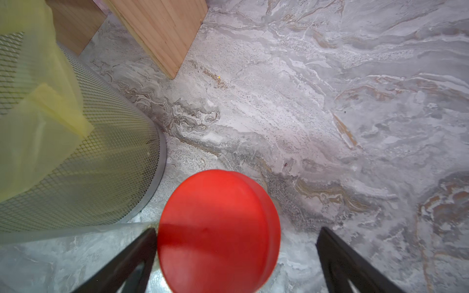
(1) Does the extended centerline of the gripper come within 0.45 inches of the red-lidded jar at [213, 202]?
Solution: no
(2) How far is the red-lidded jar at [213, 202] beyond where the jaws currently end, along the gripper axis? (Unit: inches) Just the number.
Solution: 0.2
